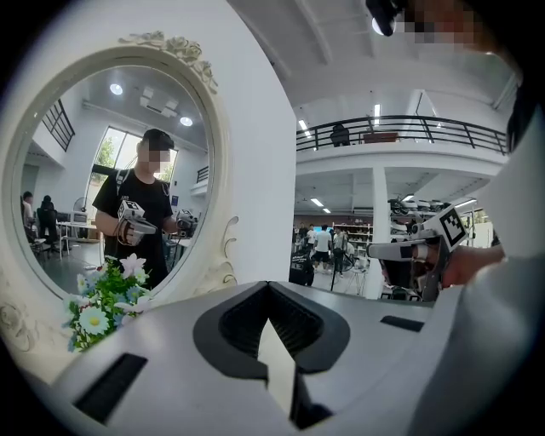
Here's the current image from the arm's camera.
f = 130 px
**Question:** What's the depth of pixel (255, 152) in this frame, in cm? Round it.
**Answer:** 44 centimetres

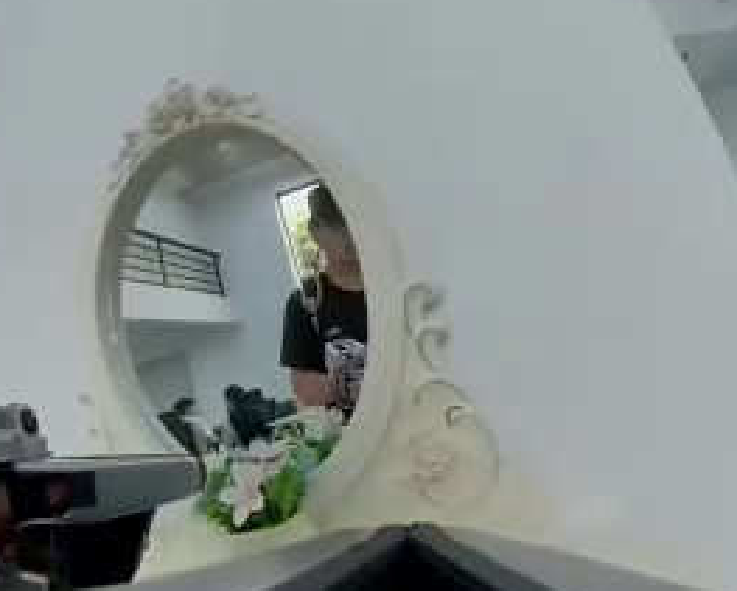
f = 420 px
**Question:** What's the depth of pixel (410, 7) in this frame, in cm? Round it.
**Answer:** 62 centimetres

